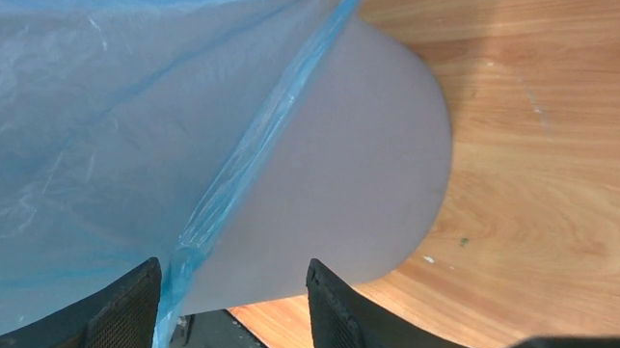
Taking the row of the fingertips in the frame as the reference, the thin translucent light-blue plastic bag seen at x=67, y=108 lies above it.
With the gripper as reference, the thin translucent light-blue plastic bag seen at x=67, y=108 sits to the left.
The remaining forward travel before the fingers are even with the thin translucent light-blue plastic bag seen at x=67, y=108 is 0.019 meters.
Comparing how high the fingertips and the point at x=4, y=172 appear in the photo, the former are lower.
